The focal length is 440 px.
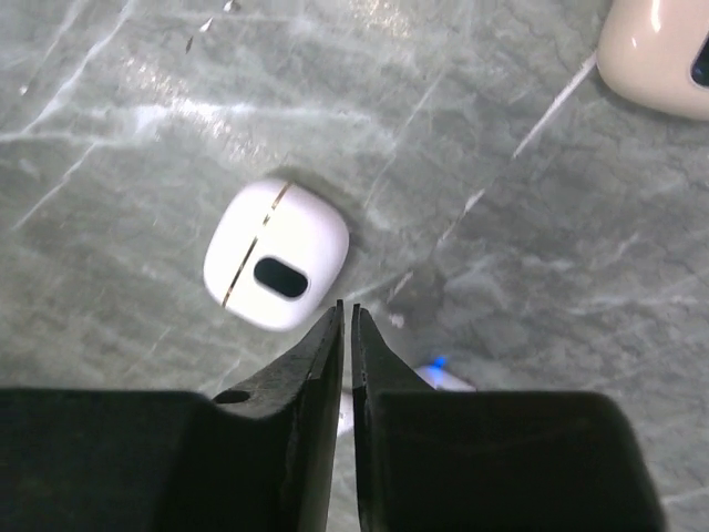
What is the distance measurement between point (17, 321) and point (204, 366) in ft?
0.298

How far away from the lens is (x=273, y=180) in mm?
144

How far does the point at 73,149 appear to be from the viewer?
16.5 cm

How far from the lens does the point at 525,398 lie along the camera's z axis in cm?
3.4

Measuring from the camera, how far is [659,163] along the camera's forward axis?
14.4cm

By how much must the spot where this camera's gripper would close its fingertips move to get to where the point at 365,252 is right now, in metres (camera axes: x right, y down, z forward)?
(0.006, -0.023, 0.018)

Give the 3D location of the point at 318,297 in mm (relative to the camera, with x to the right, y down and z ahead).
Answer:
(-16, 12, 155)

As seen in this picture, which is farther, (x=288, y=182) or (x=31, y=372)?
(x=31, y=372)

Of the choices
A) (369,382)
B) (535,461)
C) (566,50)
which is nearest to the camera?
(535,461)

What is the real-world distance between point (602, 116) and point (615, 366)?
0.098 meters

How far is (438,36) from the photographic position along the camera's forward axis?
0.450 feet

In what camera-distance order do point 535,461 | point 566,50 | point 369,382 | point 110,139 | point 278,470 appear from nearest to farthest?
1. point 535,461
2. point 278,470
3. point 369,382
4. point 566,50
5. point 110,139

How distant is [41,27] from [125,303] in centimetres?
10.7

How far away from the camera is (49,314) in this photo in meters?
0.196

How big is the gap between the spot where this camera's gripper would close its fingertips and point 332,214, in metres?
0.036

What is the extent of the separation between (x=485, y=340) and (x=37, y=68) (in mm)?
196

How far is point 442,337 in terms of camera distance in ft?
0.584

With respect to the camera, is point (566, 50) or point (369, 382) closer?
point (369, 382)

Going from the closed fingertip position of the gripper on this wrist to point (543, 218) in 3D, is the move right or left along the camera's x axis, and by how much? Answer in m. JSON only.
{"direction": "right", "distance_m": 0.070}

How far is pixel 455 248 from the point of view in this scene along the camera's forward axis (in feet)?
0.535

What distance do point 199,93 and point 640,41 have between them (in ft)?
0.448

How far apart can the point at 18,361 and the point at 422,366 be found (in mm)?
194

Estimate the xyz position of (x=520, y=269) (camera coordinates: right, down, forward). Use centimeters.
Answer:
(5.9, 0.2, 16.3)

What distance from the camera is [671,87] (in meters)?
0.117

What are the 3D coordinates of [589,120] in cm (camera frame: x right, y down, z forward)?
(7.5, -4.7, 14.2)

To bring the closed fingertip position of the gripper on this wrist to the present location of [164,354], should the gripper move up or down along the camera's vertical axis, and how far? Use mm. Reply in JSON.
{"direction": "down", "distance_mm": 23}

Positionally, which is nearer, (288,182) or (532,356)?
(288,182)
